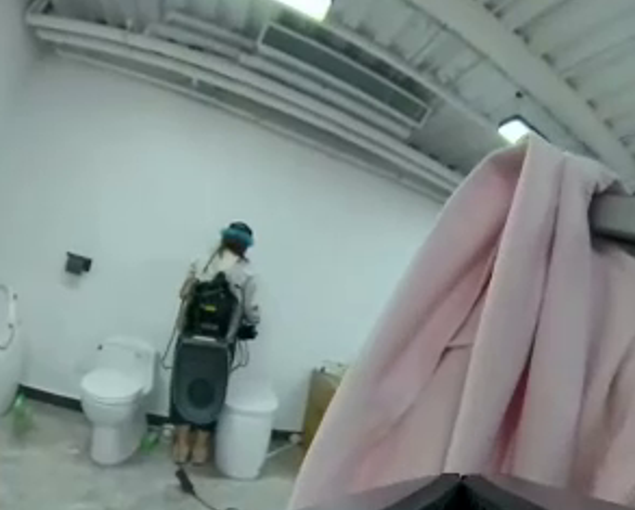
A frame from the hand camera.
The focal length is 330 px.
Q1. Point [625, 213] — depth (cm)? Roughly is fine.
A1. 15

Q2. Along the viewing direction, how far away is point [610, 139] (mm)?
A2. 1782

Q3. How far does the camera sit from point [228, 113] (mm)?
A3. 2877

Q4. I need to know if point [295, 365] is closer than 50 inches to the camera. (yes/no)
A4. No.

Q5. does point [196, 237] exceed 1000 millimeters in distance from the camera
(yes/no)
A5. Yes.

